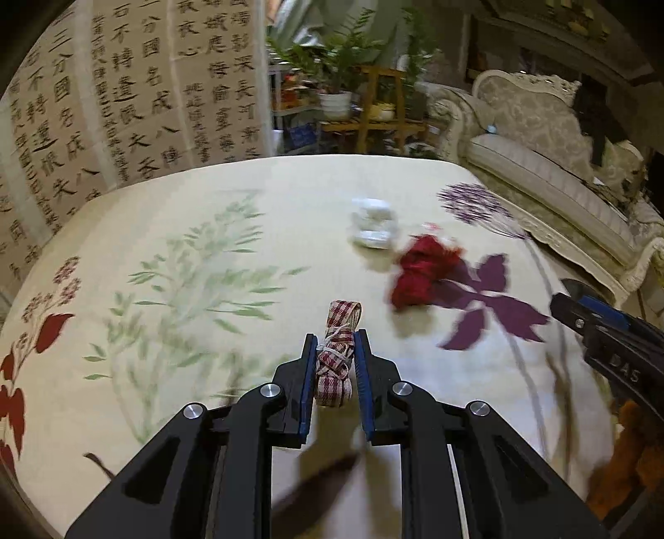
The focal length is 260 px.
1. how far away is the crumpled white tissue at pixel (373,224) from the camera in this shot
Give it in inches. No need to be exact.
8 inches
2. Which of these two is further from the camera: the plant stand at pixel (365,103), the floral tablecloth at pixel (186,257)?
the plant stand
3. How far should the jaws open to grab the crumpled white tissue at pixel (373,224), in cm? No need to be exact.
4 centimetres
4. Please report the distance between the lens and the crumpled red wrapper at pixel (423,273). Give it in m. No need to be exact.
0.16 metres
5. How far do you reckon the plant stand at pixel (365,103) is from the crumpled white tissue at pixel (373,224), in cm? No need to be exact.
102 centimetres
